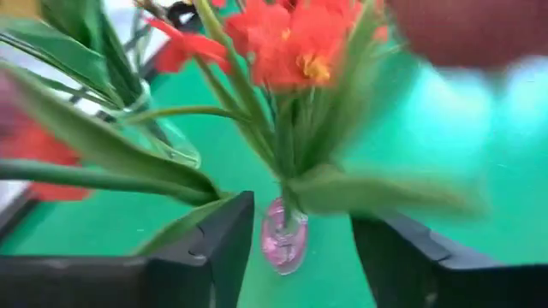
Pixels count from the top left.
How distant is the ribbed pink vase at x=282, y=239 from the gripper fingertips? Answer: Approx. 0.195 metres
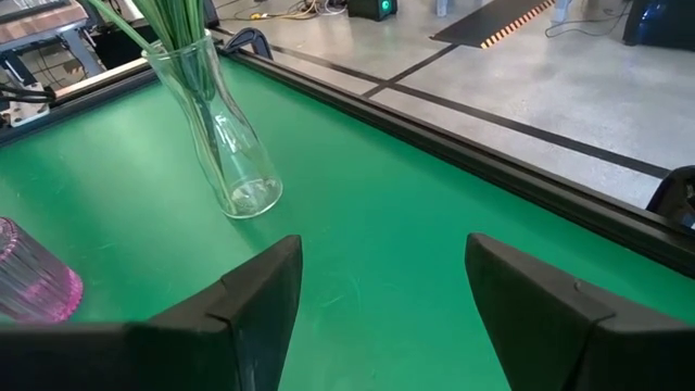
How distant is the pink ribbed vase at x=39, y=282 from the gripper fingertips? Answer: Approx. 0.264 metres
